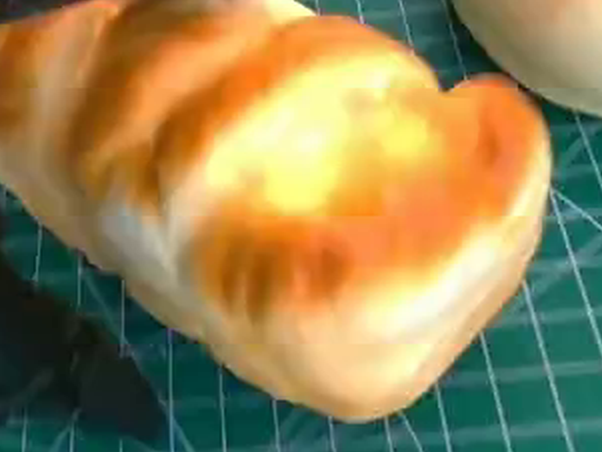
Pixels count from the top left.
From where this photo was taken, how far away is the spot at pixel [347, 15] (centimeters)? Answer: I'd say 18.6 centimeters.
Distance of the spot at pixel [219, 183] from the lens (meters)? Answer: Looks like 0.107 meters.
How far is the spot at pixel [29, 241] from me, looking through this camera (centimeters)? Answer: I'd estimate 16.5 centimeters.
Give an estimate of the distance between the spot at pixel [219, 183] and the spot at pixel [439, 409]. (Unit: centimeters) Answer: roughly 6.2 centimeters
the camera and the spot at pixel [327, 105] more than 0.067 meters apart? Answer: Yes
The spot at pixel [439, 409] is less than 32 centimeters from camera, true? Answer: Yes
